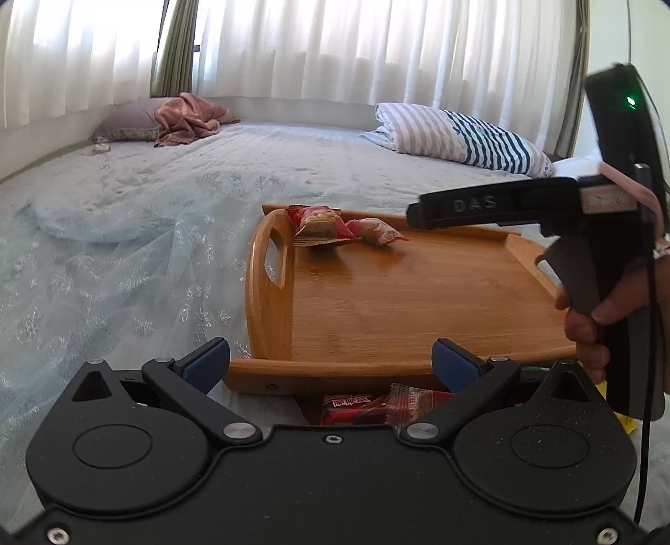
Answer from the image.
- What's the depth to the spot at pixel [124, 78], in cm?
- 90.0 cm.
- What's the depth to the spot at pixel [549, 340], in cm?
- 23.5 cm.
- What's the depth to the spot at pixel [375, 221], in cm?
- 34.0 cm.
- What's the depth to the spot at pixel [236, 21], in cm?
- 121.8 cm.
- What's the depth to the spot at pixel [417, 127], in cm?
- 110.4 cm.
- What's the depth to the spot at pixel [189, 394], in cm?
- 7.2 cm.
